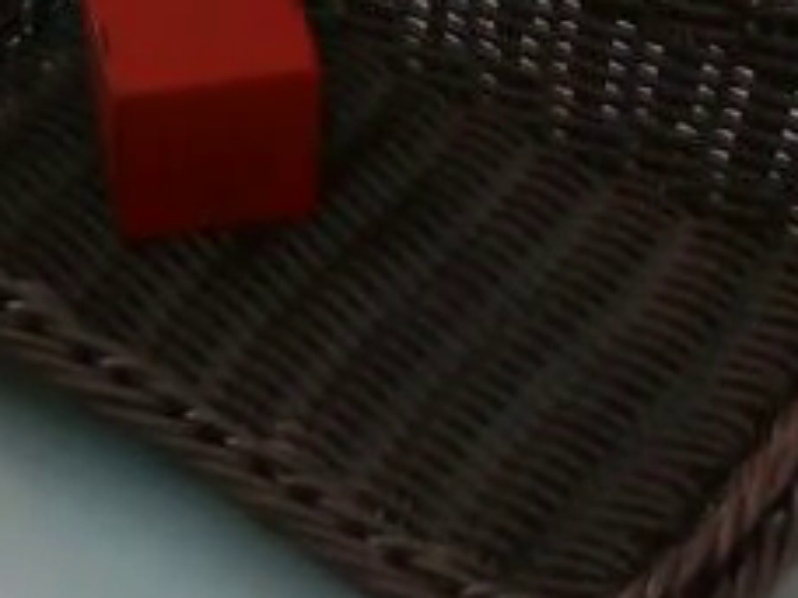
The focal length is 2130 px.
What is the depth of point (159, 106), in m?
0.490
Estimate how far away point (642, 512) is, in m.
0.459
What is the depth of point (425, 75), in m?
0.557
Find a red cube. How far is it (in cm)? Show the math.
Location: (201, 47)
Edge pixels: (100, 101), (315, 73)
Apparent size = sqrt((315 - 100)^2 + (101 - 73)^2) = 217 px
True size: about 5.0 cm
Distance = focal length * true size / apparent size = 2130 * 5.0 / 217 = 49.1 cm
